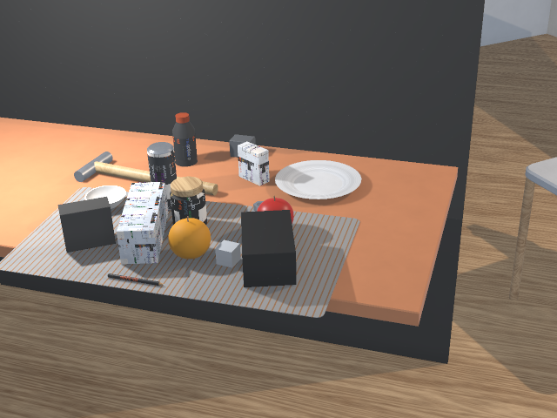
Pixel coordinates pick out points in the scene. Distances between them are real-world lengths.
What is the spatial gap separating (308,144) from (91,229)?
0.743 meters

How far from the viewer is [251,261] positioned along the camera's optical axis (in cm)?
132.8

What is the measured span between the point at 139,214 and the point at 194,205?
10.7 cm

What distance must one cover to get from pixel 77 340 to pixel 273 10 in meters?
1.164

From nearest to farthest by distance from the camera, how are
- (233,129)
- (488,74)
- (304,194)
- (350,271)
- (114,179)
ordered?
(350,271) → (304,194) → (114,179) → (233,129) → (488,74)

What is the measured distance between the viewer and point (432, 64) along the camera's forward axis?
183.4cm

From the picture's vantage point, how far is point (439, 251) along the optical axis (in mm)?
2065

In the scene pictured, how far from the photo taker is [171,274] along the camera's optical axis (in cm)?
139.4

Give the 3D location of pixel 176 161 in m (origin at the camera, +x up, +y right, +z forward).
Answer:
(0.108, -0.233, 1.788)

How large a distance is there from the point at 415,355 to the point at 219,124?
0.866 meters

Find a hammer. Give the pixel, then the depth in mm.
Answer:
[124, 171], 1720 mm

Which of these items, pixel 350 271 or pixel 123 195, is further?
pixel 123 195

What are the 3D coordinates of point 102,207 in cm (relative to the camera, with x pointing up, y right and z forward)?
(0.2, -32.6, 145.0)

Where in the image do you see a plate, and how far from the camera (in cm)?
[318, 179], 169.8 cm

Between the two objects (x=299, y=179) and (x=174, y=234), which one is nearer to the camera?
(x=174, y=234)

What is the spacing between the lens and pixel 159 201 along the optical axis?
1487 mm

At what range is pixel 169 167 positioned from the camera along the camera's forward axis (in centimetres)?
155.4

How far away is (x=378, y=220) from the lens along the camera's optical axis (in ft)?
5.068

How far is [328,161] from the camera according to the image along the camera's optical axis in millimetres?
1752
